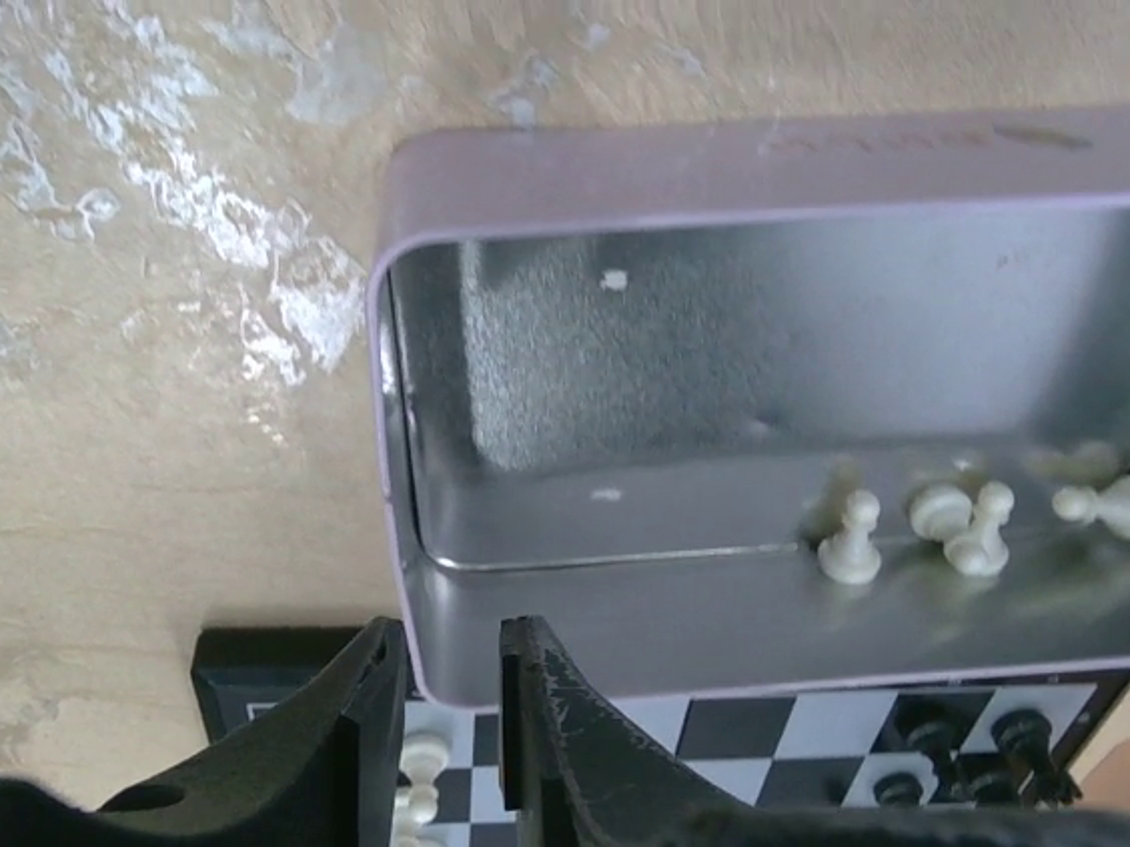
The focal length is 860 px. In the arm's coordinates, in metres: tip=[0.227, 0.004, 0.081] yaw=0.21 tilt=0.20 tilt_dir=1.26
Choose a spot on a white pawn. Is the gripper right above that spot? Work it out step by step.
White pawn: pixel (848, 559)
Where the gripper would land: (446, 412)
Error right in the picture ≈ 0.103 m
Error up in the picture ≈ -0.042 m
Picture right, in the arm's axes = (cos(yaw), sin(yaw)) = (cos(0.21), sin(0.21)) = (0.978, 0.208)
Picture up, in the arm's axes = (-sin(yaw), cos(yaw)) = (-0.208, 0.978)
Move = error right × picture right + error up × picture up = 0.103 × (0.978, 0.208) + (-0.042) × (-0.208, 0.978) = (0.109, -0.020) m
Target = tip + move = (0.227, 0.004) + (0.109, -0.020) = (0.336, -0.016) m
Length of the move = √(0.109² + (-0.020)²) = 0.111 m
Lined up (within 0.02 m)? 0.111 ≥ 0.02, so no
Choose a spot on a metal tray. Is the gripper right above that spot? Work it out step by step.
Metal tray: pixel (730, 321)
Where the gripper would land: (446, 412)
Error right in the picture ≈ 0.065 m
Error up in the picture ≈ 0.022 m
Picture right, in the arm's axes = (cos(yaw), sin(yaw)) = (cos(0.21), sin(0.21)) = (0.978, 0.208)
Picture up, in the arm's axes = (-sin(yaw), cos(yaw)) = (-0.208, 0.978)
Move = error right × picture right + error up × picture up = 0.065 × (0.978, 0.208) + 0.022 × (-0.208, 0.978) = (0.059, 0.035) m
Target = tip + move = (0.227, 0.004) + (0.059, 0.035) = (0.286, 0.039) m
Length of the move = √(0.059² + 0.035²) = 0.069 m
Lined up (within 0.02 m)? 0.069 ≥ 0.02, so no
